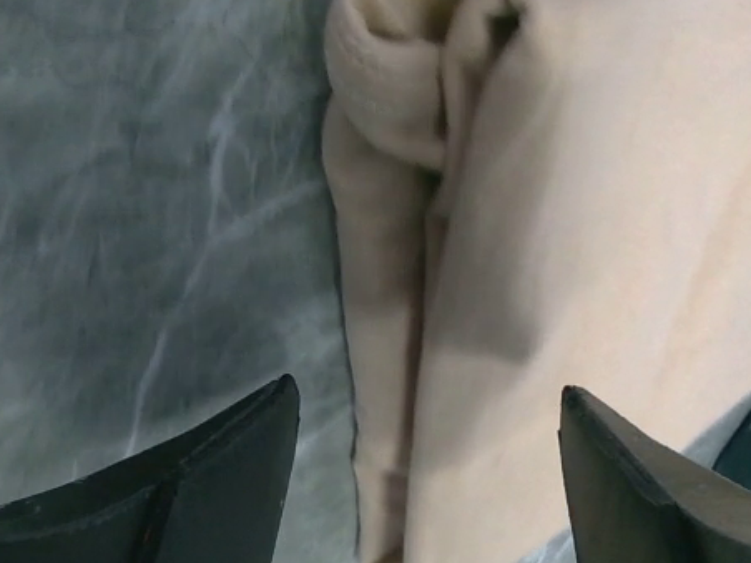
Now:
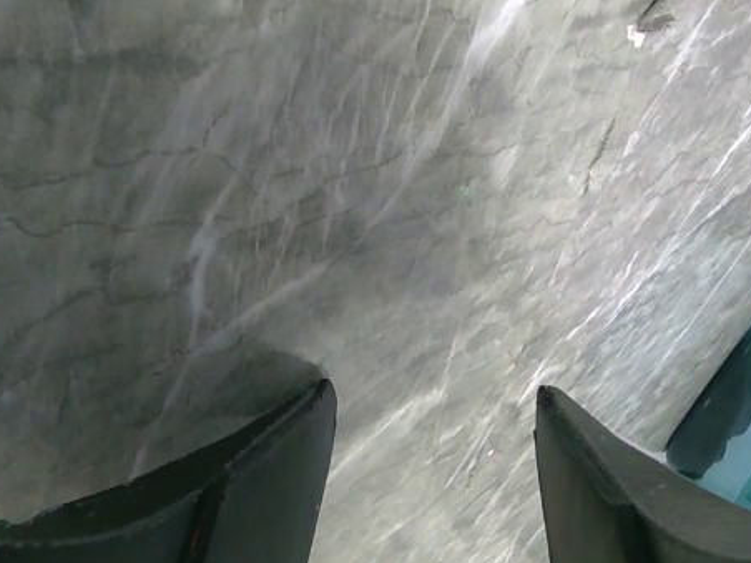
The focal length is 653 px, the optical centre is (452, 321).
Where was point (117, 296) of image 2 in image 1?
[143, 163]
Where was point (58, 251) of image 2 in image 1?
[93, 107]
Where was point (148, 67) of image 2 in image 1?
out of view
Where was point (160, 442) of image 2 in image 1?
[180, 329]
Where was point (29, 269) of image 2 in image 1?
[66, 120]
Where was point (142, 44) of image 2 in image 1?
out of view
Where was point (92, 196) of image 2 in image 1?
[123, 59]
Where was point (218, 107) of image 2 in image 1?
out of view
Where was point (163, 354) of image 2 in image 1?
[184, 234]
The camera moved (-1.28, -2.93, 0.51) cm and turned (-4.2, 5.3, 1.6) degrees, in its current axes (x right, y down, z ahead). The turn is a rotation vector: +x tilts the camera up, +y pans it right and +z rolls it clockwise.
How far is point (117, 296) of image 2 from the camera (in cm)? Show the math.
Match in image 1: (143, 163)
Lens distortion: small
Corrected for the turn = (143, 163) rotated by (4.2, -5.3, -1.6) degrees = (52, 112)
Shift in y = 112 - 296 = -184 px
Pixels from centre = 112 - 321 = -209 px
Depth = (focal length · move down - pixels from centre · move ahead) / shift = (653 · (-2.93) - (-209) · 0.51) / (-184) = (-1913.29 - (-106.59)) / (-184) = -1806.7 / (-184) = 9.8 cm
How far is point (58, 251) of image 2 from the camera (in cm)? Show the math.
Match in image 1: (93, 107)
Lens distortion: small
Corrected for the turn = (93, 107) rotated by (4.2, -5.3, -1.6) degrees = (-9, 50)
Shift in y = 50 - 251 = -201 px
Pixels from centre = 50 - 321 = -271 px
Depth = (focal length · move down - pixels from centre · move ahead) / shift = (653 · (-2.93) - (-271) · 0.51) / (-201) = (-1913.29 - (-138.21)) / (-201) = -1775.08 / (-201) = 8.8 cm
